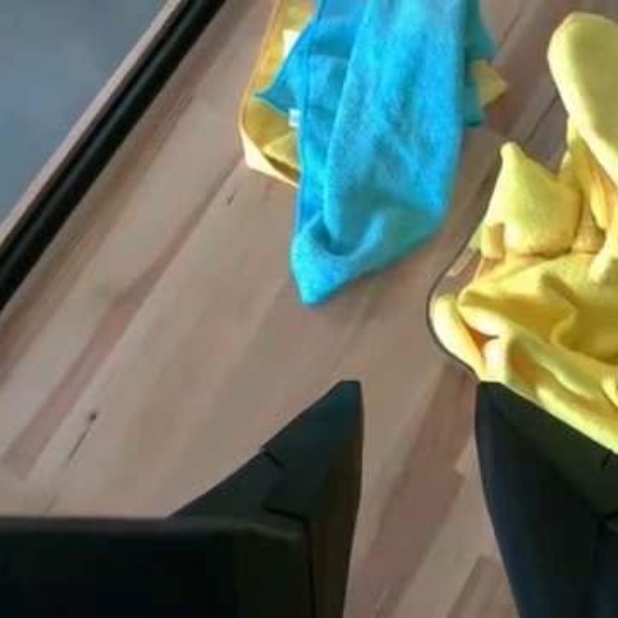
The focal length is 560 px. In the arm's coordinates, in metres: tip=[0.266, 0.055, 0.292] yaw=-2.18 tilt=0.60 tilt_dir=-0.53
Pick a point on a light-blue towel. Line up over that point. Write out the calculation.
Light-blue towel: at (373, 88)
Spot straight below the gripper: (414, 442)
Offset right in the image ~ -0.025 m
Offset up in the image ~ 0.254 m
Image right, in the arm's axes = (cos(yaw), sin(yaw)) = (cos(-2.18), sin(-2.18)) = (-0.572, -0.820)
Image up, in the arm's axes = (-sin(yaw), cos(yaw)) = (0.820, -0.572)
Move = offset right * image right + offset up * image up = -0.025 * (-0.572, -0.820) + 0.254 * (0.820, -0.572) = (0.223, -0.125) m
New position = tip + move = (0.266, 0.055) + (0.223, -0.125) = (0.489, -0.070) m
Length of the move = sqrt(0.223**2 + (-0.125)**2) = 0.256 m
Lined up before the move (within 0.02 m)? 0.256 >= 0.02, so no
